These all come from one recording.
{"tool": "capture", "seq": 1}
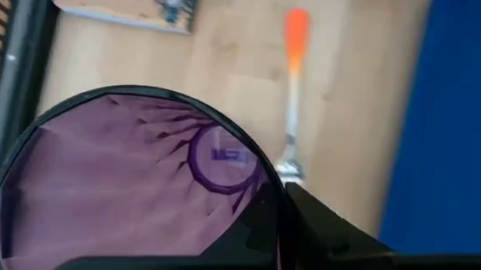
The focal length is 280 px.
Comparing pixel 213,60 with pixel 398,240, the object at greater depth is pixel 213,60.
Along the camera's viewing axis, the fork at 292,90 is 27.2 cm out.
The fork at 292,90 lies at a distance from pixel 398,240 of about 17.0 cm.
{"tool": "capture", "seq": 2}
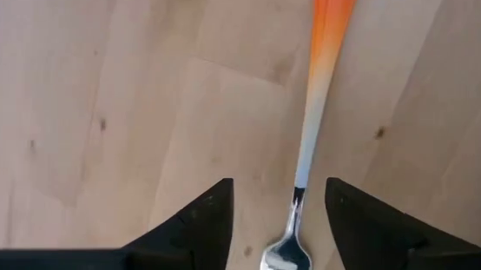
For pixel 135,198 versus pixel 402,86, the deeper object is pixel 135,198.
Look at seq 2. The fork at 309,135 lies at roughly 13.0 cm from the camera.
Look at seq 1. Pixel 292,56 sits 27.4 cm from the camera.
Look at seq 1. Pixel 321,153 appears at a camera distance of 26.4 cm.
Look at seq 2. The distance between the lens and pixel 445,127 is 11.4 cm.
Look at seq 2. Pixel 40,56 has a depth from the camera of 16.6 cm.
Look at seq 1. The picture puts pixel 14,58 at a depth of 32.4 cm.
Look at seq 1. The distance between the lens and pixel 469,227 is 23.3 cm.
